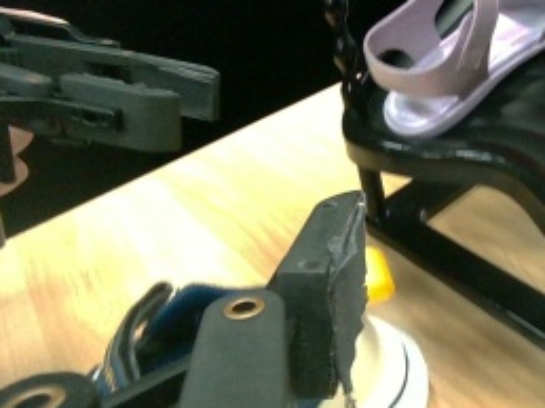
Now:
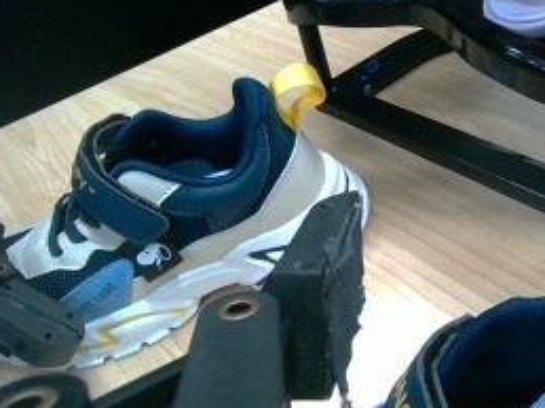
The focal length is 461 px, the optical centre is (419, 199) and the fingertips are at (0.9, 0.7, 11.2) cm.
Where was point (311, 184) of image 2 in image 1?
[371, 375]
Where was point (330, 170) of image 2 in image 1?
[389, 353]
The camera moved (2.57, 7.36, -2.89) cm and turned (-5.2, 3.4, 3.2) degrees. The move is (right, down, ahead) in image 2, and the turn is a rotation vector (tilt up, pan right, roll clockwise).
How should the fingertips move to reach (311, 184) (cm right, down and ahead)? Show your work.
Match in image 1: (371, 375)
Lens distortion: small
With the camera's turn undone = (371, 375) rotated by (5.2, -3.4, -3.2) degrees = (354, 333)
Disparity in y = 333 - 184 = 149 px
Pixels from centre = 333 - 199 = 134 px
Depth = (focal length · move down - pixels from centre · move ahead) / disparity = (461 · 7.36 - 134 · (-2.89)) / 149 = (3392.96 - (-387.26)) / 149 = 3780.22 / 149 = 25.4 cm
Right of the camera = (x - centre x) · depth / focal length = (311 - 419) · 25.4 / 461 = -6.0 cm
Down from the camera = (y - centre y) · depth / focal length = (184 - 199) · 25.4 / 461 = -0.8 cm
From the fingertips = (right, down, depth) - fingertips = (-6.0, -0.8, 25.4) - (0.9, 0.7, 11.2) = (-6.9, -1.5, 14.2) cm
If I closed now, would that point be between the fingertips? no
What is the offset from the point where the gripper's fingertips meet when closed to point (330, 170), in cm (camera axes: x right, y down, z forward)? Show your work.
Match in image 1: (389, 353)
Lens distortion: small
With the camera's turn undone = (389, 353) rotated by (5.2, -3.4, -3.2) degrees = (370, 311)
Disparity in y = 311 - 170 = 141 px
Pixels from centre = 311 - 199 = 112 px
Depth = (focal length · move down - pixels from centre · move ahead) / disparity = (461 · 7.36 - 112 · (-2.89)) / 141 = (3392.96 - (-323.68)) / 141 = 3716.64 / 141 = 26.4 cm
Right of the camera = (x - centre x) · depth / focal length = (330 - 419) · 26.4 / 461 = -5.1 cm
Down from the camera = (y - centre y) · depth / focal length = (170 - 199) · 26.4 / 461 = -1.7 cm
From the fingertips = (right, down, depth) - fingertips = (-5.1, -1.7, 26.4) - (0.9, 0.7, 11.2) = (-6.0, -2.4, 15.2) cm
If I closed now, would that point be between the fingertips? no
